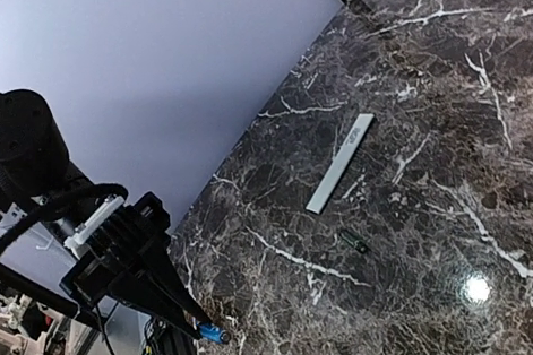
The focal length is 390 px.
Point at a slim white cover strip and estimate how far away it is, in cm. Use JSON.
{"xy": [341, 163], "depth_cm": 50.0}
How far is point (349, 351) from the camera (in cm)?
33.4
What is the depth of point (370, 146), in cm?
47.9
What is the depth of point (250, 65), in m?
0.836
